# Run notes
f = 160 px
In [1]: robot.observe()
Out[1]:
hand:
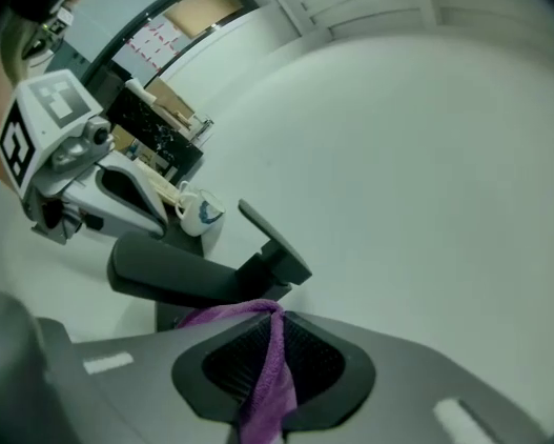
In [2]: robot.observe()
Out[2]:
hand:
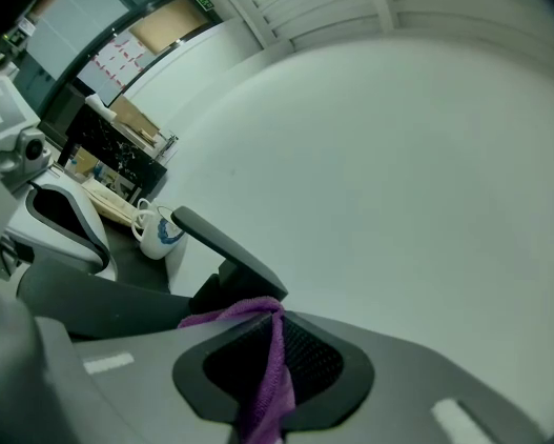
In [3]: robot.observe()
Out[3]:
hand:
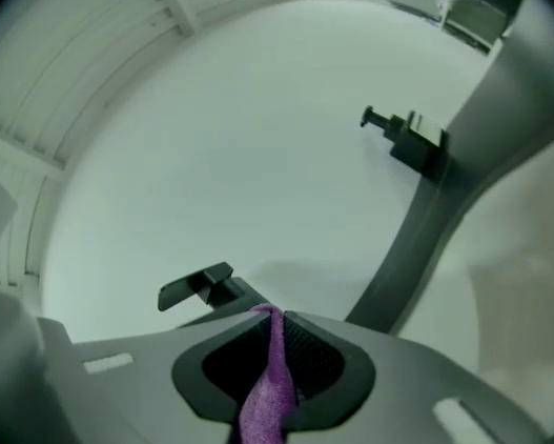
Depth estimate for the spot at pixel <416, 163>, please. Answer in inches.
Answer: 8.5 in
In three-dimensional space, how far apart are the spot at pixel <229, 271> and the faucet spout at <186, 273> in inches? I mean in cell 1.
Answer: 2.0 in
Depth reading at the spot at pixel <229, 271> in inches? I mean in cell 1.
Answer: 5.9 in
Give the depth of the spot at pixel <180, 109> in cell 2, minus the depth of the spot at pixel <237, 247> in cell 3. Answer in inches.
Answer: 43.6 in
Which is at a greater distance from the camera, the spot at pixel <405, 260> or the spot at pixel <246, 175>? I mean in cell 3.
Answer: the spot at pixel <246, 175>
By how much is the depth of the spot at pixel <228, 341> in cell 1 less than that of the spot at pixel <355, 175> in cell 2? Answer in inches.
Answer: 4.8 in
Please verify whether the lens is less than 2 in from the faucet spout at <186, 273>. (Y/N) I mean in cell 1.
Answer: N
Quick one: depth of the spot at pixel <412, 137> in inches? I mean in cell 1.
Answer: 7.6 in
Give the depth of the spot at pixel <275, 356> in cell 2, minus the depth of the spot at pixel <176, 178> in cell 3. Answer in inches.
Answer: -8.8 in
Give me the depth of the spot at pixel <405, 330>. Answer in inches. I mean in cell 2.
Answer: 3.4 in
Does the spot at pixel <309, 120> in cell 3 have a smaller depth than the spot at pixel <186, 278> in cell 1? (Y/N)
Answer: N
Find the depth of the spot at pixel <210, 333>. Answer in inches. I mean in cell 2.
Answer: 2.6 in
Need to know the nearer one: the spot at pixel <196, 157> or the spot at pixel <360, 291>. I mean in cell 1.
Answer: the spot at pixel <360, 291>
